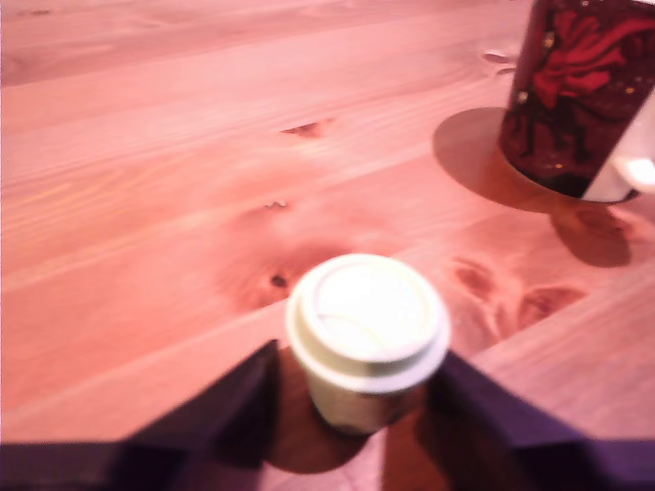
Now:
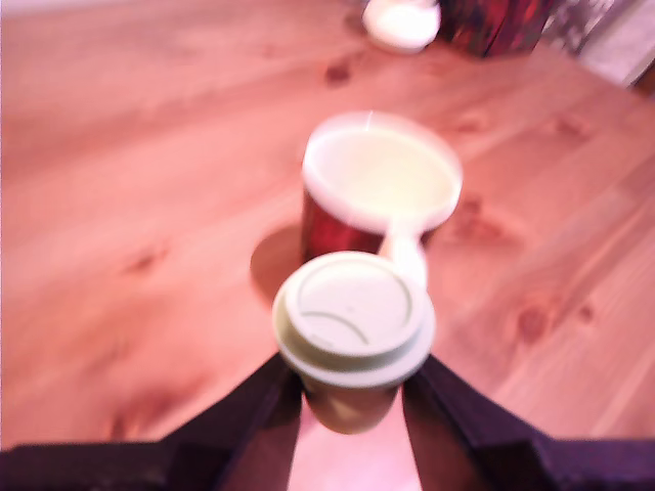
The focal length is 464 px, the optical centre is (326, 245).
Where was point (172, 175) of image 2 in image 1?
[334, 57]
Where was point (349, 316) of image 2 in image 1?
moved
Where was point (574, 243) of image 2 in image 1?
out of view
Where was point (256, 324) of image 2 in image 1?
[444, 196]
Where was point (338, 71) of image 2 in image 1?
out of view
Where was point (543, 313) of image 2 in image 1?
out of view
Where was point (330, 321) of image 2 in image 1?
moved
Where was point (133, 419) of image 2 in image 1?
[297, 271]
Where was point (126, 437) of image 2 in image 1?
[288, 287]
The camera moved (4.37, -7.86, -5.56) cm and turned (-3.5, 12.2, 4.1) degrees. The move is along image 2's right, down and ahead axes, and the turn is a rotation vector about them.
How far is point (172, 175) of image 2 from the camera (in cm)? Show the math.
In image 1: (334, 57)
Lens distortion: small
Corrected for the turn = (334, 57) rotated by (3.5, -12.2, -4.1) degrees = (218, 22)
Parallax in y = 22 - 175 = -153 px
Pixels from centre = 22 - 245 = -223 px
Depth = (focal length * move down - pixels from centre * move ahead) / parallax = (464 * (-7.86) - (-223) * (-5.56)) / (-153) = (-3647.04 - 1239.88) / (-153) = -4886.92 / (-153) = 31.9 cm
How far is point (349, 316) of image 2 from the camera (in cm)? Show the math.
In image 1: it moved, so can't triangulate
Estimated depth: about 9.8 cm
